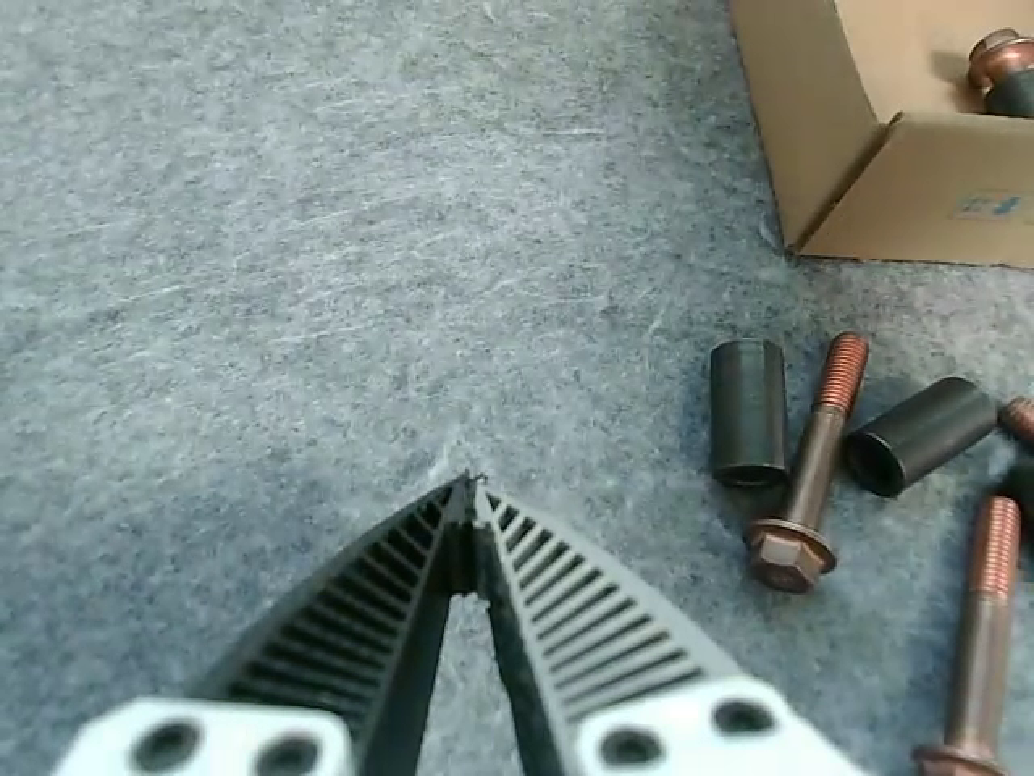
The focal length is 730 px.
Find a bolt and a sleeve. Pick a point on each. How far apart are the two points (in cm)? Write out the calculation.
Bolt: pixel (807, 469), depth: about 17.3 cm
Sleeve: pixel (748, 409), depth: about 17.3 cm
Offset across the image: about 2.0 cm
Depth offset = 17.3 - 17.3 = 0.0 cm
Straight-line distance = sqrt(offset across the image^2 + depth offset^2) = sqrt(2.0^2 + 0.0^2) = 2.0 cm
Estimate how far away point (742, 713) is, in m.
0.077
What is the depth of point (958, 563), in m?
0.176
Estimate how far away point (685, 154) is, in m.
0.227
